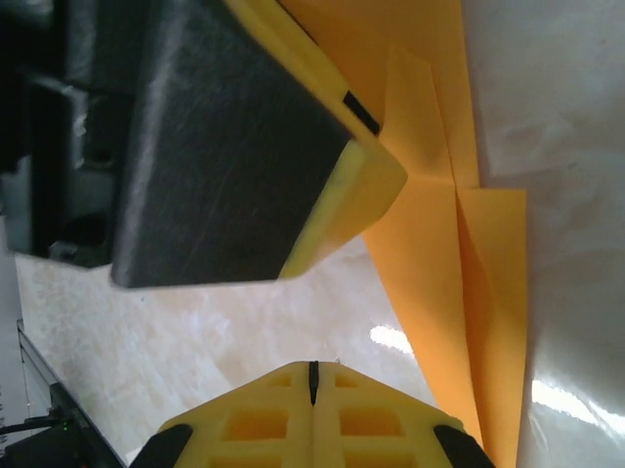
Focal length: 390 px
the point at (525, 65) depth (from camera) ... 9.5 centimetres
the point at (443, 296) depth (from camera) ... 11.7 centimetres
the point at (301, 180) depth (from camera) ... 6.9 centimetres
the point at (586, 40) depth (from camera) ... 8.6 centimetres
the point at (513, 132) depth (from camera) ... 9.9 centimetres
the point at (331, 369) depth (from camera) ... 8.5 centimetres
